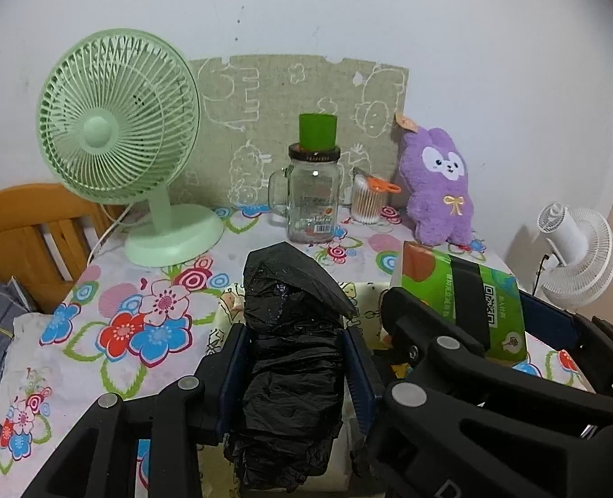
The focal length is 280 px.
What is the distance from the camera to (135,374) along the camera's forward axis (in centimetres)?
21.6

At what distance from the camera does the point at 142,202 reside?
481mm

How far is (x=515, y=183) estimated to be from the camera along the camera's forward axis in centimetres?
55.1

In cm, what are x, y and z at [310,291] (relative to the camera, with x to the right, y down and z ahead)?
(0.2, 1.7, 11.1)

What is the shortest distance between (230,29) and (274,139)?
0.727ft

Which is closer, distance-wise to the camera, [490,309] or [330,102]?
[490,309]

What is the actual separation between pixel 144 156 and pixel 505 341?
0.332 metres

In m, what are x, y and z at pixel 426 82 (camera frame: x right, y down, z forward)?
(0.230, -0.316, 0.419)

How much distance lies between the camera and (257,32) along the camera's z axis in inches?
13.78

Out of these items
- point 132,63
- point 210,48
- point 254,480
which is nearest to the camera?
point 254,480

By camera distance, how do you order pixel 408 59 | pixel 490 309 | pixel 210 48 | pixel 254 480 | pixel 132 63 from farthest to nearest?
1. pixel 408 59
2. pixel 210 48
3. pixel 132 63
4. pixel 490 309
5. pixel 254 480

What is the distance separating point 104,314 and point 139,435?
0.987 ft

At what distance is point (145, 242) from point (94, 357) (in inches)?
7.90

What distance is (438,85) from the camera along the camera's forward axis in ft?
1.384

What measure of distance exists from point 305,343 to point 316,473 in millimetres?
50

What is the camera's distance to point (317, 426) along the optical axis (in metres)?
0.075

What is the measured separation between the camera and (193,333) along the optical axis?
0.268 metres

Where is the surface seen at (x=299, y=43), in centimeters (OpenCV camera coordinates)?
(-0.7, -34.5, 36.9)

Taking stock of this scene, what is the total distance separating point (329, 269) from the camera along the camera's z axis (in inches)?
14.62

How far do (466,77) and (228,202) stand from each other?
553 mm

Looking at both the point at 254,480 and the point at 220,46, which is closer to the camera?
the point at 254,480

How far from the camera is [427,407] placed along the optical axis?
4.8 centimetres
